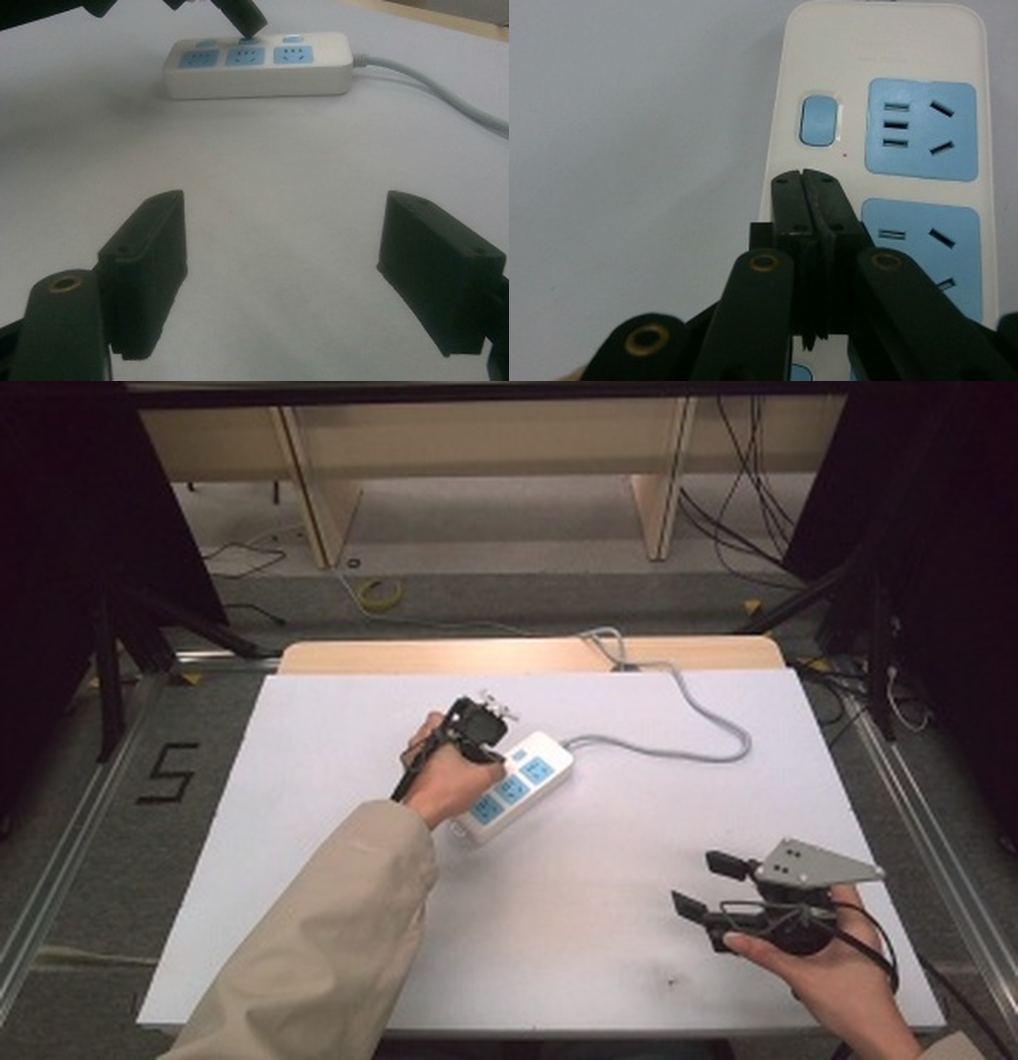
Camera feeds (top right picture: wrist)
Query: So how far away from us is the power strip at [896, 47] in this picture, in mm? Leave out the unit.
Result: 133
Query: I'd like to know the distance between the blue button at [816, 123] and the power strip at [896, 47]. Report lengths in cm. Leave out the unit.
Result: 4.1
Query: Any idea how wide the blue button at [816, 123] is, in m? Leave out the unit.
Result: 0.012
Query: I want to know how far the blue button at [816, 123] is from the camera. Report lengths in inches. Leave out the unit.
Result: 5.0
